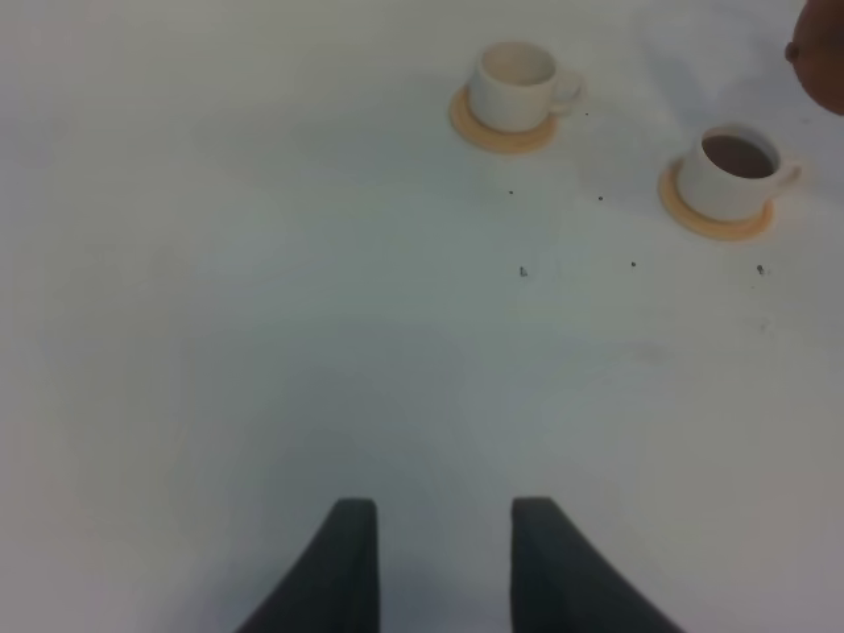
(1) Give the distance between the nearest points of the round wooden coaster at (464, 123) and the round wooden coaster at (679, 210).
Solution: About 7.2 cm.
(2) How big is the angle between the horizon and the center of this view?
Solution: About 52 degrees.
